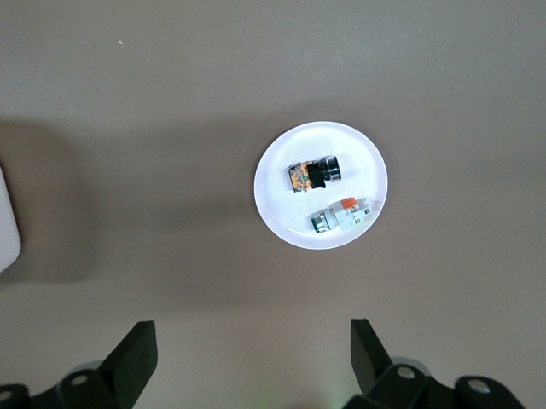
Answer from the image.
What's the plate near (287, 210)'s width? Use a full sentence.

The true width of the plate near (287, 210) is 18.5 cm.

